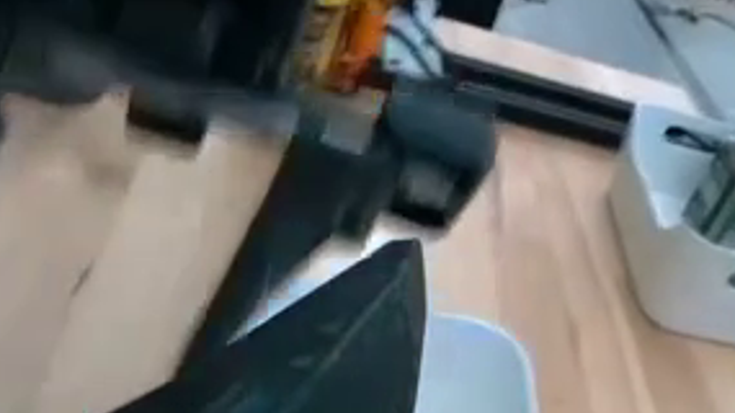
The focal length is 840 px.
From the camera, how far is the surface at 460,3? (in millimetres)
approximately 2399mm
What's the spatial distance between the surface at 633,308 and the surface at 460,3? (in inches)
approximately 76.3in
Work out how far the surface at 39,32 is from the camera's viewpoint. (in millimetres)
approximately 239mm
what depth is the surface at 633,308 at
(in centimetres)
approximately 57.9cm
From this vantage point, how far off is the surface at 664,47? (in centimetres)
approximately 343.5cm
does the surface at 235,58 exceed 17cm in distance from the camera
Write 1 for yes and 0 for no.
1
